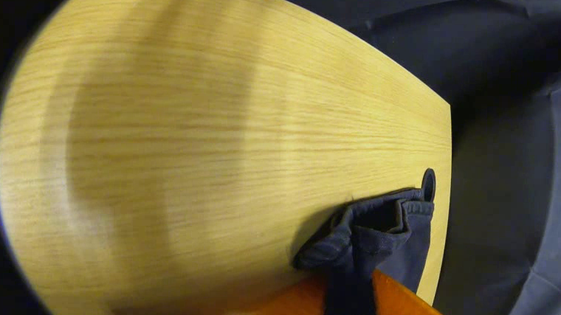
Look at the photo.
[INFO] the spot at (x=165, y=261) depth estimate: 89 millimetres
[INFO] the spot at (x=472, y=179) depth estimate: 314 millimetres
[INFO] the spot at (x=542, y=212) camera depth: 190 millimetres
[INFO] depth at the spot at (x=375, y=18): 407 millimetres
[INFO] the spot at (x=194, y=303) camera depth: 90 millimetres
